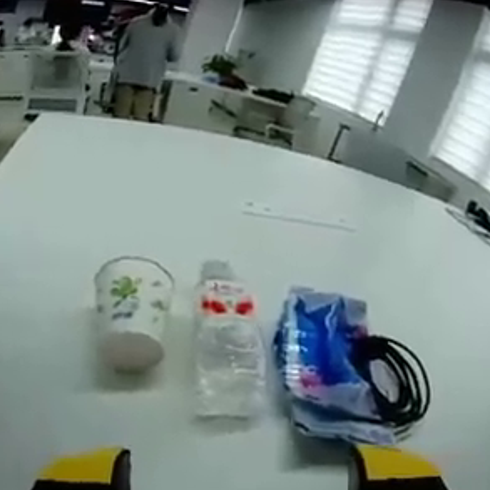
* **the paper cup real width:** 5.9cm
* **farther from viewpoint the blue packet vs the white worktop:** the white worktop
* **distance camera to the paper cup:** 26.4cm
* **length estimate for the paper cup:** 9.8cm
